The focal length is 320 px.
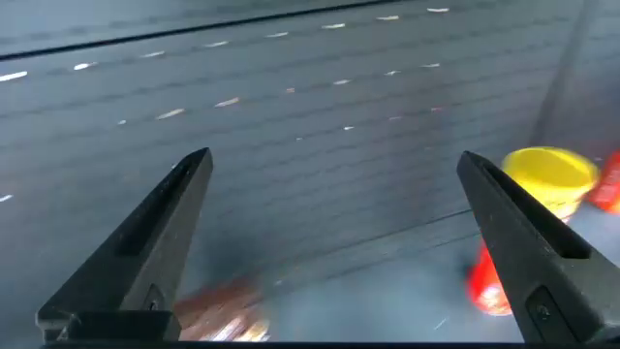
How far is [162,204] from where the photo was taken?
0.092 m

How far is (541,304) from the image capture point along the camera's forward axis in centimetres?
7.6

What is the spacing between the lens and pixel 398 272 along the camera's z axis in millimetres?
444

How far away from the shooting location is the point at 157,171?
0.957 ft

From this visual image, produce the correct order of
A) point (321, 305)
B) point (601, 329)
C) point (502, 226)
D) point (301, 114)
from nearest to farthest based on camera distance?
point (601, 329), point (502, 226), point (301, 114), point (321, 305)

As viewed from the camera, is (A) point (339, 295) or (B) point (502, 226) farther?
(A) point (339, 295)

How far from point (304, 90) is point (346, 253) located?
0.774ft

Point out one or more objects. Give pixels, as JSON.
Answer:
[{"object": "yellow-lidded can", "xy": [547, 179]}]

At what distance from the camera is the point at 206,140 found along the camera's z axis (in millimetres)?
292

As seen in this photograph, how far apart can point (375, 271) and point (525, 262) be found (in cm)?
38.3

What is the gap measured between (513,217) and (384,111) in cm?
26.6

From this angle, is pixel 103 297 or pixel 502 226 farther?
pixel 502 226

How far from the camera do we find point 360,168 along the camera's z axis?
1.210ft

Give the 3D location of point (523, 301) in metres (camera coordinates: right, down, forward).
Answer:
(0.056, 0.032, 0.082)

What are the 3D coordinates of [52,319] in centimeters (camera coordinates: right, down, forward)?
(-4.9, 2.7, 6.0)

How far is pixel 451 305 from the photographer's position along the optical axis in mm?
401

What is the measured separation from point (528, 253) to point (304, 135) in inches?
10.16

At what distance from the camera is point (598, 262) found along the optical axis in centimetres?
7.2
